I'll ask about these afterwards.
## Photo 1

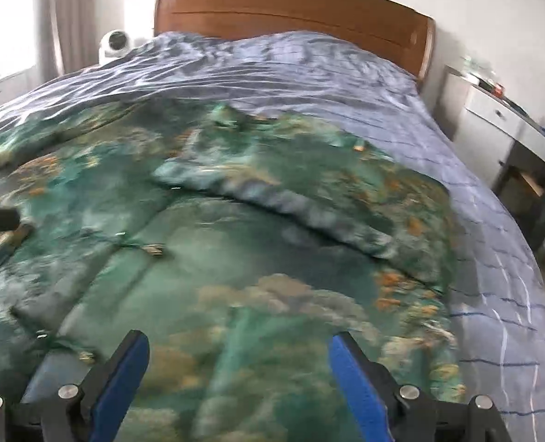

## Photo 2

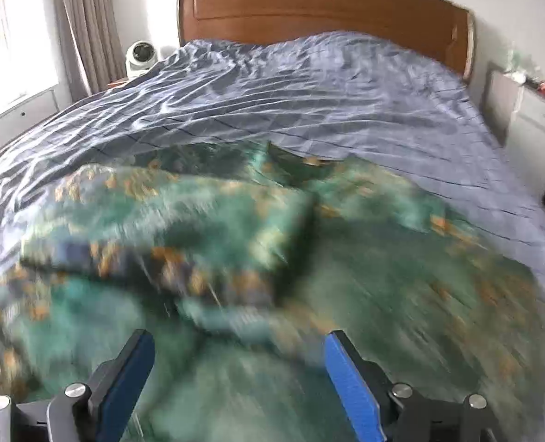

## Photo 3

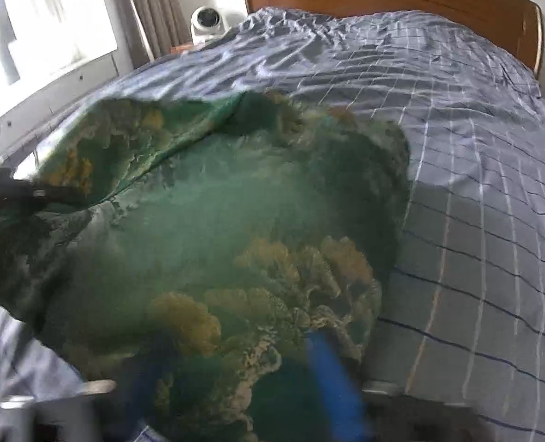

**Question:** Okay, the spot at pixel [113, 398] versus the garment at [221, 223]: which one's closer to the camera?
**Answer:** spot at pixel [113, 398]

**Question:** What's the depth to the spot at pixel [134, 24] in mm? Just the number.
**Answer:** 1522

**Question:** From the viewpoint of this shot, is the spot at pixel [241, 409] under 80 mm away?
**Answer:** no

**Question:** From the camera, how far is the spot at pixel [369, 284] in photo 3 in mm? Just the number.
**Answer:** 170

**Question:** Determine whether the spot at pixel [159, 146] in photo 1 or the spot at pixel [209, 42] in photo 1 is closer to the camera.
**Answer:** spot at pixel [159, 146] in photo 1

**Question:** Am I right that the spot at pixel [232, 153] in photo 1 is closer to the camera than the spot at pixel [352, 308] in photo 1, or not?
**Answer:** no

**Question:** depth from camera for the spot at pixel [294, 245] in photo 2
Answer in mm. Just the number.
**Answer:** 241

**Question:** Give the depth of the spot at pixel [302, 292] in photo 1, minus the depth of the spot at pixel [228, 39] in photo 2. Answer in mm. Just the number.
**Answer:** -1274

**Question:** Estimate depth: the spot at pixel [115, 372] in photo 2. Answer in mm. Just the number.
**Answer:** 70

